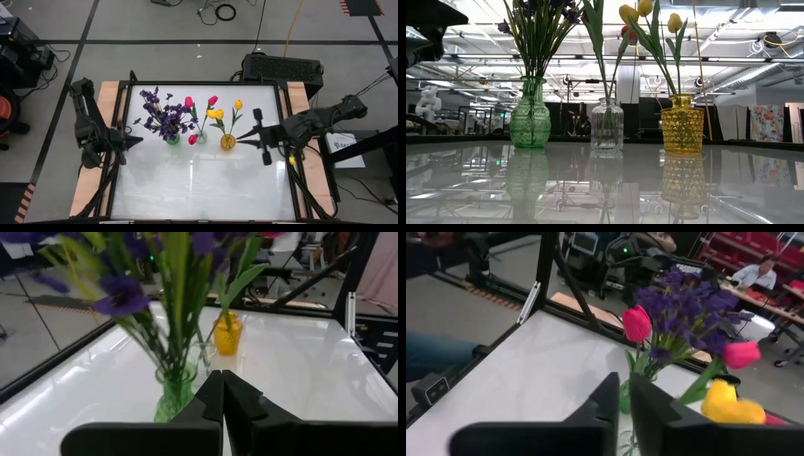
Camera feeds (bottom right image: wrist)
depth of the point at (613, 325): 0.79 m
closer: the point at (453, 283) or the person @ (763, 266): the point at (453, 283)
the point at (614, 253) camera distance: 0.54 m
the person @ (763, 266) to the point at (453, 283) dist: 4.02 m
